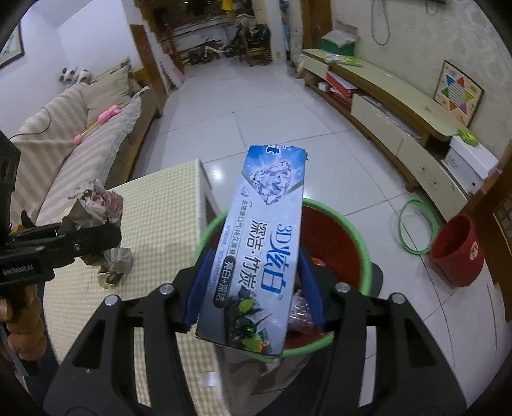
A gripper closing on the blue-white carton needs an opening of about 4.6 cm.
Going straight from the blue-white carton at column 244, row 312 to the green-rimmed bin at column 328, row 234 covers 25.0 cm.
